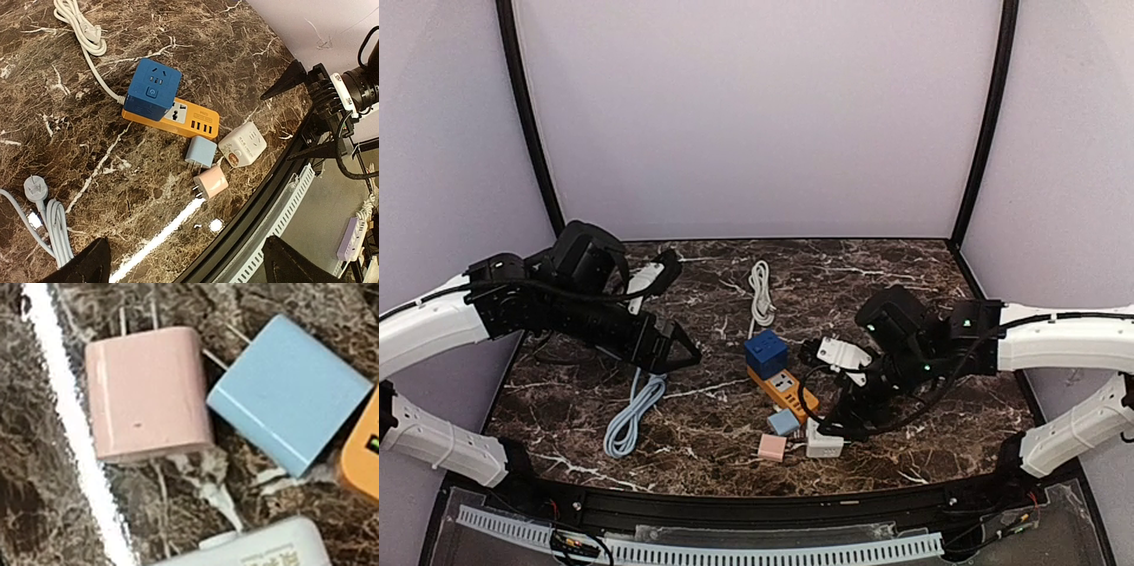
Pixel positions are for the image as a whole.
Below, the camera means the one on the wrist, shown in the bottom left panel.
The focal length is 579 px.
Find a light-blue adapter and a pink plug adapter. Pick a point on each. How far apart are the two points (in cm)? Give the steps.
Light-blue adapter: at (287, 394), depth ~ 19.2 cm
Pink plug adapter: at (145, 394), depth ~ 19.5 cm
Difference across the image ~ 4.8 cm
Depth difference = 19.5 - 19.2 = 0.3 cm
Distance = sqrt(difference across the image**2 + depth difference**2) = sqrt(4.8**2 + 0.3**2) = 4.8 cm
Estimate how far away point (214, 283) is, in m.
0.229
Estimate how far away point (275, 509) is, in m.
0.213
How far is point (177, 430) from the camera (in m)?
0.193
